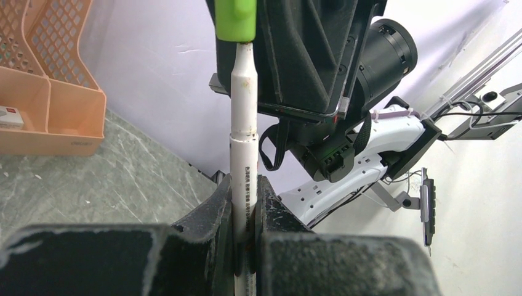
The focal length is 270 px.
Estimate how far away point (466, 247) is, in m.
1.282
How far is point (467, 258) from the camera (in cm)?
131.7
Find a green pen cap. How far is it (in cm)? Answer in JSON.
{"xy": [236, 12], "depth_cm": 7.5}
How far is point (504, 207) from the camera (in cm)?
117.9
